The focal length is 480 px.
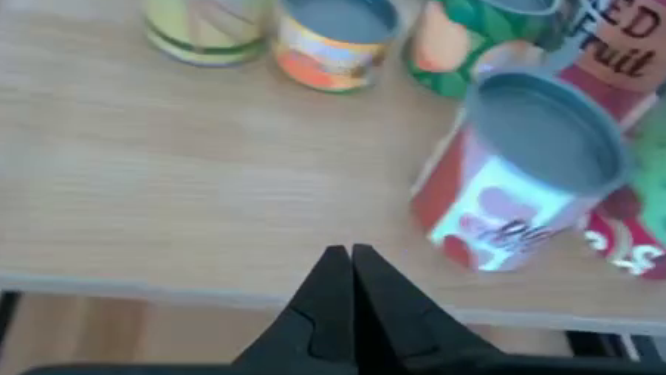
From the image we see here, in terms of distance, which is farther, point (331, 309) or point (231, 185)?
point (231, 185)

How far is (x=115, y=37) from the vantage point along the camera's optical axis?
245 mm

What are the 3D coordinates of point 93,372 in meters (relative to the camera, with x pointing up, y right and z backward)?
(-0.013, -0.017, -0.032)

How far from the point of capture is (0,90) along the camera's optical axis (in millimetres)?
205

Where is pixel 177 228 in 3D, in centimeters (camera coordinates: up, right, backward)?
(-1.7, -6.4, -19.0)

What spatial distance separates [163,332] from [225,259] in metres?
0.134

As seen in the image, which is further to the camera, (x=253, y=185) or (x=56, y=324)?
(x=56, y=324)

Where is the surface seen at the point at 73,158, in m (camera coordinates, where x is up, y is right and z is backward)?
(0.012, -0.112, -0.196)

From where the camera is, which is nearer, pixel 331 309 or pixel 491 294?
pixel 331 309

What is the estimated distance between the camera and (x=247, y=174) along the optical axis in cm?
21.5

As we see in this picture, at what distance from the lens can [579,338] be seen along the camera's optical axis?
1.155 feet

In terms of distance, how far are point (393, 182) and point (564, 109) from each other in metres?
0.079

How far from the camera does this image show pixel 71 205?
0.183 m

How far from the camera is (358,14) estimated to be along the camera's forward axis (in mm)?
255

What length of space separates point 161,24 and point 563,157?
0.192 meters

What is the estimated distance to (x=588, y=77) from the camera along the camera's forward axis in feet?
0.935

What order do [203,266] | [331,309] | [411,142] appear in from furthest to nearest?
[411,142]
[203,266]
[331,309]

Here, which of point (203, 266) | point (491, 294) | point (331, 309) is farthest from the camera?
point (491, 294)

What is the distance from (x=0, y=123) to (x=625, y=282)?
0.297 meters

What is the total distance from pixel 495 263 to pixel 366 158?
3.03 inches

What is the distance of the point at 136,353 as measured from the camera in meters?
0.277

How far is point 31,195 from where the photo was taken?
18.1cm

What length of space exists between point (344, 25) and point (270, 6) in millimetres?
40
